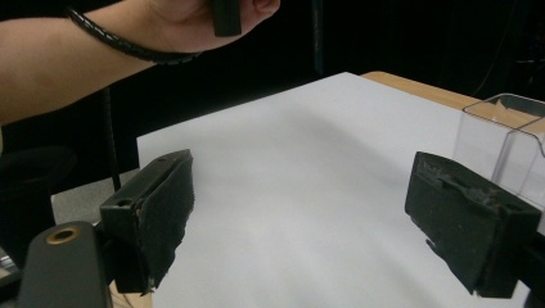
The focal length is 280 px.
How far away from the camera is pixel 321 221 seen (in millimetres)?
304

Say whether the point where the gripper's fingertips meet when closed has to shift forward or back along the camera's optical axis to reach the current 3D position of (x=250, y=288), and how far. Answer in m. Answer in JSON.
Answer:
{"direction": "forward", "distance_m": 0.139}

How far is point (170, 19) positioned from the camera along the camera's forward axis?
23.9 cm

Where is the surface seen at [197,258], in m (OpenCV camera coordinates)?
(-0.077, 0.108, 0.287)

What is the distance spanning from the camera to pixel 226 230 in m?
0.31

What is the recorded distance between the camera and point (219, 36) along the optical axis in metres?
0.24

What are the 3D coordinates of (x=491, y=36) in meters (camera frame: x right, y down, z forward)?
(0.916, -0.490, 1.157)

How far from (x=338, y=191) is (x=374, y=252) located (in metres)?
0.09

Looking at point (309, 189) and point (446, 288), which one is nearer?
point (446, 288)

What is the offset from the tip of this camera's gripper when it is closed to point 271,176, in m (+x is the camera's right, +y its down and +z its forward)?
(-0.009, 0.025, 0.271)

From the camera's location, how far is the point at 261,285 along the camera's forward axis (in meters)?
0.25

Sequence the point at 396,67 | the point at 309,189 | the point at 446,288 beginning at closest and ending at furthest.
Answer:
1. the point at 446,288
2. the point at 309,189
3. the point at 396,67

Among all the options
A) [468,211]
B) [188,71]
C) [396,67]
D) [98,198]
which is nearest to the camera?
[468,211]

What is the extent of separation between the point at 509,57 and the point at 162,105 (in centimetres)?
152.1

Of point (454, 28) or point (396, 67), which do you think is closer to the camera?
point (454, 28)

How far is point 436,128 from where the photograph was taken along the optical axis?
421mm

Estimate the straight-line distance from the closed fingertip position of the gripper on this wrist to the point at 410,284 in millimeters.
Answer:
190

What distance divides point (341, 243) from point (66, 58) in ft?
1.05

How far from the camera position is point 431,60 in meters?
1.34

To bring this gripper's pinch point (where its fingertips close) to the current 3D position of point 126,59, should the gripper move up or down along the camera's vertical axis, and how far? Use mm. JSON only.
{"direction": "up", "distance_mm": 99}

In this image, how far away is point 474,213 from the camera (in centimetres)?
6.6

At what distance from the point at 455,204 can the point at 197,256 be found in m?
0.27

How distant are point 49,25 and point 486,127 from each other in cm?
41.2

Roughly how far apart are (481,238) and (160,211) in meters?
0.08

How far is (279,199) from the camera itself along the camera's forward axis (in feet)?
1.13

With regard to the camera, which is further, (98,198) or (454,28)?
(98,198)

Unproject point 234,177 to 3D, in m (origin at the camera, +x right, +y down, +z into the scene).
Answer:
(-0.053, 0.034, 0.394)
